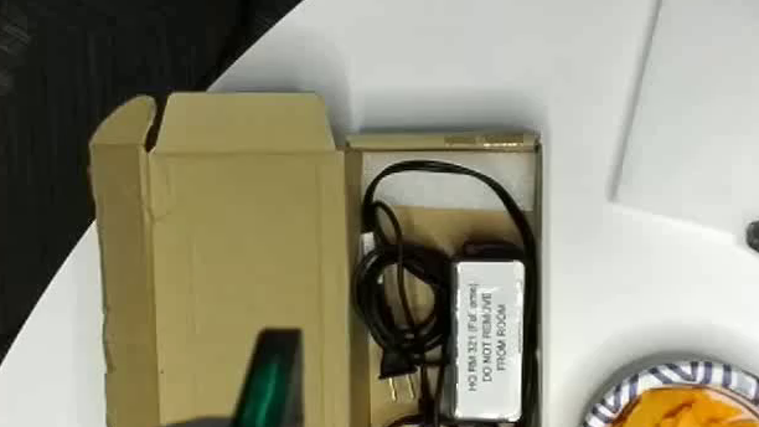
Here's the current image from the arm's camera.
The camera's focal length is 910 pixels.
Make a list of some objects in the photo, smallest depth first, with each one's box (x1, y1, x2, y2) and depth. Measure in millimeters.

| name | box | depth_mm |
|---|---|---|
| white foam sheet | [361, 151, 537, 212] | 581 |
| orange chip | [691, 392, 739, 423] | 586 |

